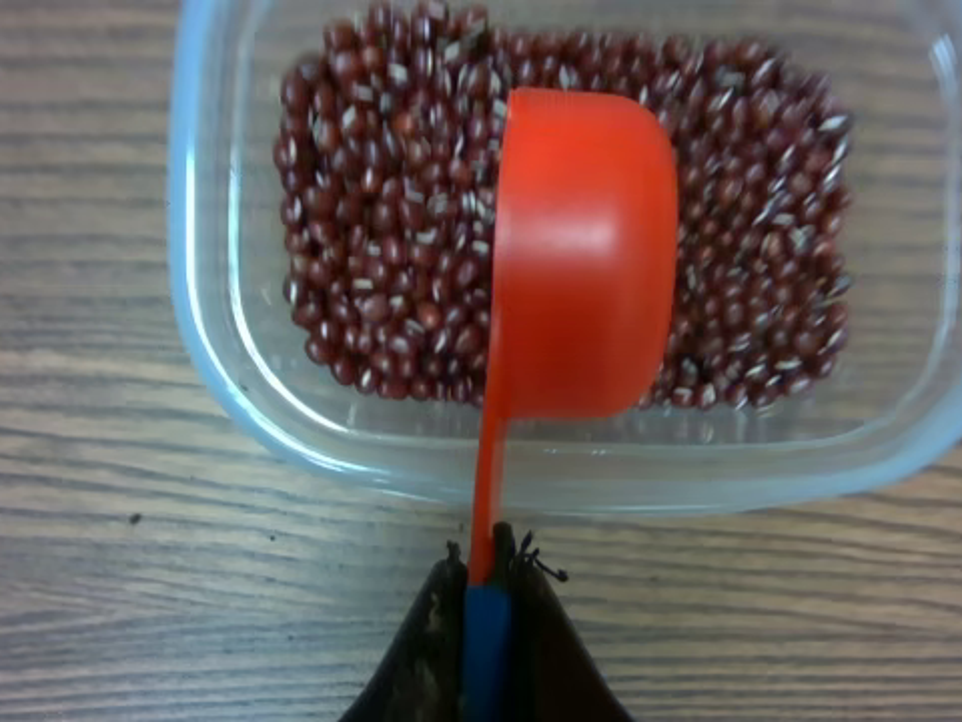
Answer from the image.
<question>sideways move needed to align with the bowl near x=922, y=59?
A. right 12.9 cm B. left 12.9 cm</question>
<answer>A</answer>
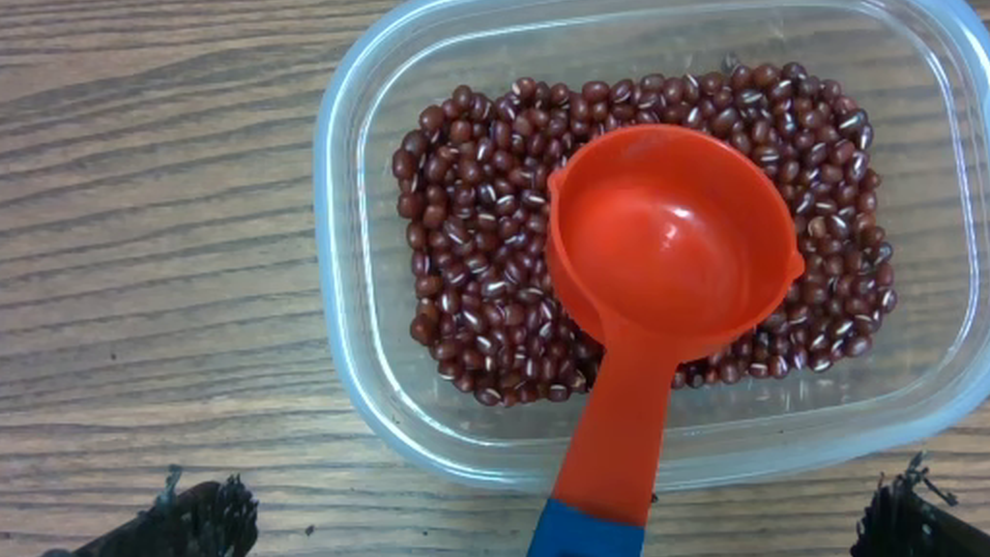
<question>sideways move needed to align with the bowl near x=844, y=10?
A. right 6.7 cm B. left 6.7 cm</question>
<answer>A</answer>
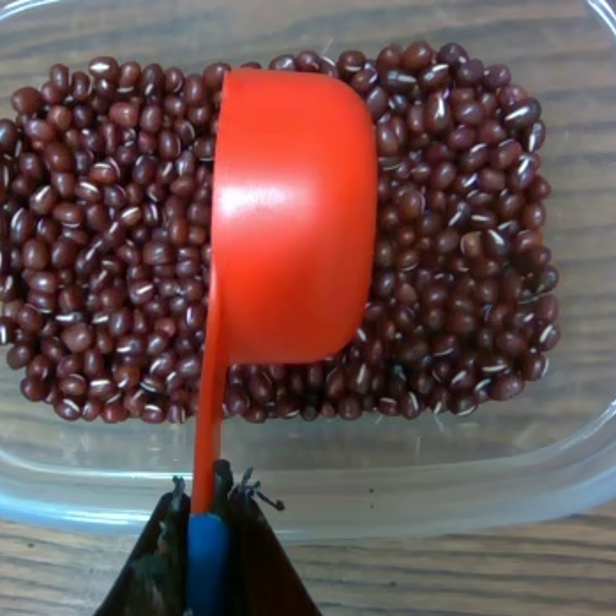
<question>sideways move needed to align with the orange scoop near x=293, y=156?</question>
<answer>Right 1.2 cm.</answer>
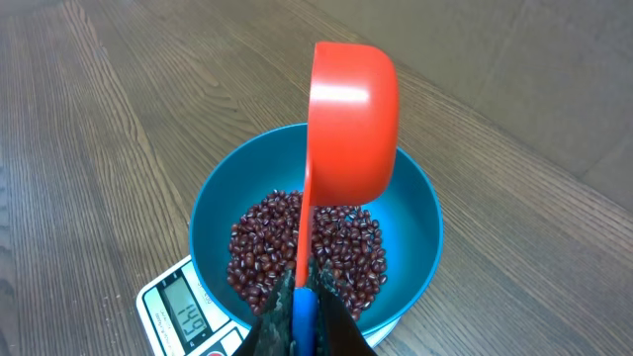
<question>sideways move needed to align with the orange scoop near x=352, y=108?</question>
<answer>Right 1.2 cm.</answer>
